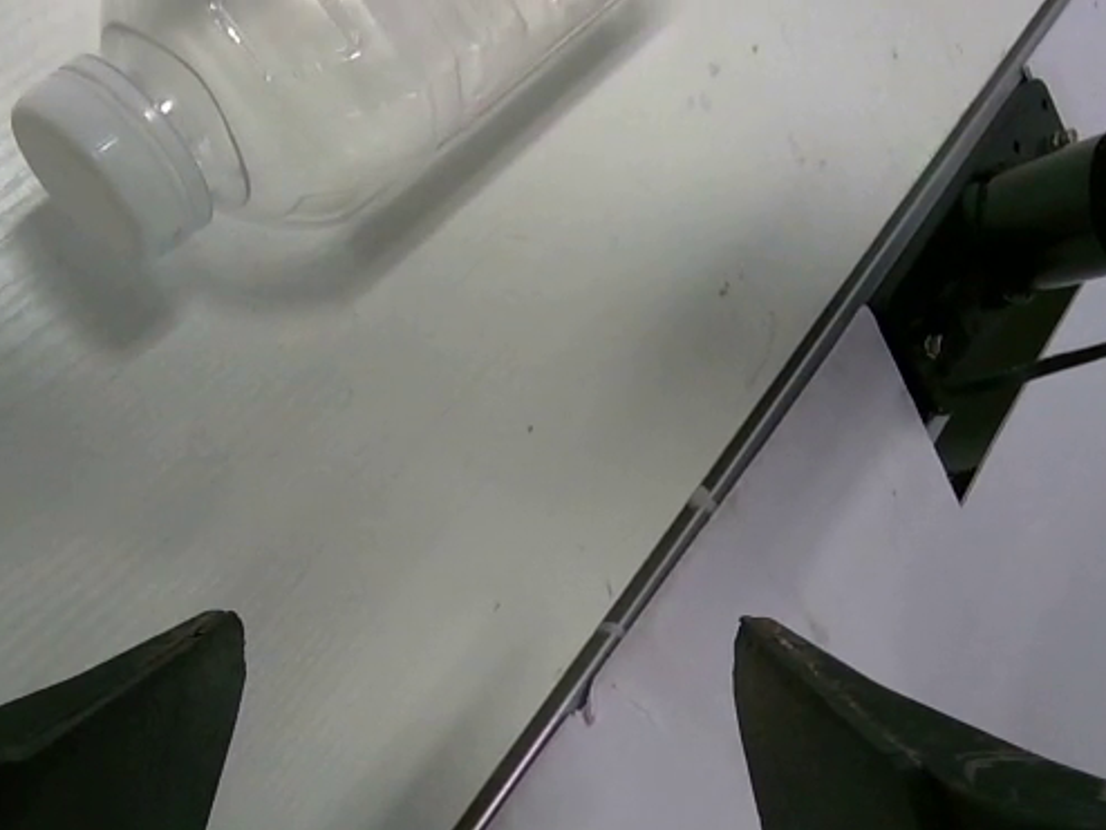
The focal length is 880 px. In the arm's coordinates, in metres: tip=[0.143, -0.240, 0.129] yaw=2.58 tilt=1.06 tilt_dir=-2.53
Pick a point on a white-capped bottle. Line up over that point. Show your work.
White-capped bottle: pixel (251, 104)
Going straight down, the gripper lands at: (263, 615)
Offset right in the image ≈ -0.023 m
Offset up in the image ≈ 0.114 m
Image right, in the arm's axes = (cos(yaw), sin(yaw)) = (cos(2.58), sin(2.58)) = (-0.846, 0.533)
Image up, in the arm's axes = (-sin(yaw), cos(yaw)) = (-0.533, -0.846)
Move = offset right * image right + offset up * image up = -0.023 * (-0.846, 0.533) + 0.114 * (-0.533, -0.846) = (-0.041, -0.109) m
Target = tip + move = (0.143, -0.240) + (-0.041, -0.109) = (0.102, -0.349) m
Distance to move = sqrt((-0.041)^2 + (-0.109)^2) = 0.116 m
Lined up before moving (within 0.02 m)? 0.116 >= 0.02, so no
